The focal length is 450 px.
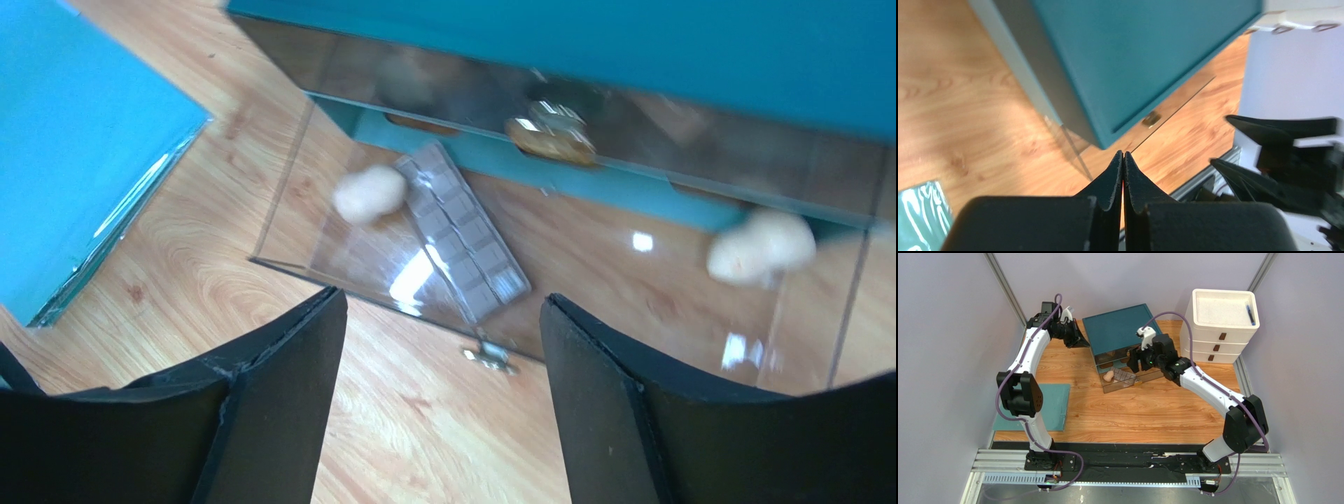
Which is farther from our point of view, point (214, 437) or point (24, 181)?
point (24, 181)

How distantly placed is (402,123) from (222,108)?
0.571 ft

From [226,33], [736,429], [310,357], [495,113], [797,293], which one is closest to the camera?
[736,429]

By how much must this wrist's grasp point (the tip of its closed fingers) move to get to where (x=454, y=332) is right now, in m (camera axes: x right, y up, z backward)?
(0.010, -0.042, -0.178)

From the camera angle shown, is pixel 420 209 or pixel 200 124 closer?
pixel 420 209

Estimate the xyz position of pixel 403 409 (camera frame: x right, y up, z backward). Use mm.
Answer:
(-27, -115, -325)

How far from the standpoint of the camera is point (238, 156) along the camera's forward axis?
388 millimetres

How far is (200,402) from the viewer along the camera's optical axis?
6.5 cm

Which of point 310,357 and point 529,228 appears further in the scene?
point 529,228

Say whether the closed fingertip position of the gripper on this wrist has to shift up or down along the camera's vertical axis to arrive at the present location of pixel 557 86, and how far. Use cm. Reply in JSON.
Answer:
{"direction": "up", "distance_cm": 8.5}

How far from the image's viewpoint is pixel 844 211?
0.206 metres

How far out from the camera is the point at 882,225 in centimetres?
20.9

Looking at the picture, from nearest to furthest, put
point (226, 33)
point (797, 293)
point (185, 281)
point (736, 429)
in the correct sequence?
point (736, 429) → point (797, 293) → point (185, 281) → point (226, 33)

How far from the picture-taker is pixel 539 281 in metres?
0.321

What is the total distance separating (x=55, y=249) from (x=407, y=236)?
31.5cm

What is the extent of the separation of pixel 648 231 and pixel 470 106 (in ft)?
0.546

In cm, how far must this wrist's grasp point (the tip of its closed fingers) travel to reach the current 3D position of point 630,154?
13.5

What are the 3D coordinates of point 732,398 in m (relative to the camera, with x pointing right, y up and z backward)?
(0.042, -0.021, -0.064)

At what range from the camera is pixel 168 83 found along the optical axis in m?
0.414

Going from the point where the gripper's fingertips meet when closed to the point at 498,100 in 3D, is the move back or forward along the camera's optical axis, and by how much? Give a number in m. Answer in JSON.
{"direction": "forward", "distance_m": 0.063}

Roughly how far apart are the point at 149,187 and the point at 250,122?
0.108 meters

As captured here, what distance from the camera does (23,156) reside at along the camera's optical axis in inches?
16.59

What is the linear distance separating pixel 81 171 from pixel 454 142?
0.343 meters

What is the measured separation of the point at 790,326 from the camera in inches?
11.28

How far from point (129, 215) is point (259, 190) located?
12.3cm

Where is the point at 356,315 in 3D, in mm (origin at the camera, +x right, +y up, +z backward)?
(-65, -49, -344)

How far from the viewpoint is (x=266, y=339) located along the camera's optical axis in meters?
0.100
